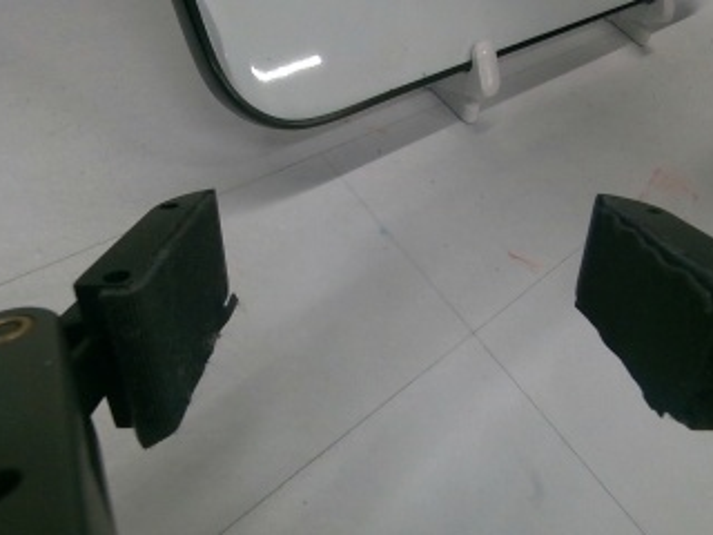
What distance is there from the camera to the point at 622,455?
6.21 inches

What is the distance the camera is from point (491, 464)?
0.482 feet

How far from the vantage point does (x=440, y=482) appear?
0.14 m

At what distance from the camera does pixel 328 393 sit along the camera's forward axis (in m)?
0.15

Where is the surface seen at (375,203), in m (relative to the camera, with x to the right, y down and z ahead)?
(0.008, -0.025, 0.189)

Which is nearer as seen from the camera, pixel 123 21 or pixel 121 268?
pixel 121 268

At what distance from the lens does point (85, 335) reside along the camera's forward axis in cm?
7.5

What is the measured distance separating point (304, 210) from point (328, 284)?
3.1cm

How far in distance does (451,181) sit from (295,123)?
74mm

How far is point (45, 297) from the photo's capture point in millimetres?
144

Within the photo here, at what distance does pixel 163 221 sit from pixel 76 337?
2.5 cm

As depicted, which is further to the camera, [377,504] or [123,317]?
[377,504]

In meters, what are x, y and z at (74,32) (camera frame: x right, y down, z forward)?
(-0.115, -0.096, 0.200)

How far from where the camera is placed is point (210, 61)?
143 mm

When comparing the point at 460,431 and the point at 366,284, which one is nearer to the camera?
the point at 460,431

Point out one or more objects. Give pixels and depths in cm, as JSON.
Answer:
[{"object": "small white support clip", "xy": [480, 79], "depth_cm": 20.4}]

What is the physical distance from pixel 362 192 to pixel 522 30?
112 millimetres

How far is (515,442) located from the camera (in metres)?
0.15
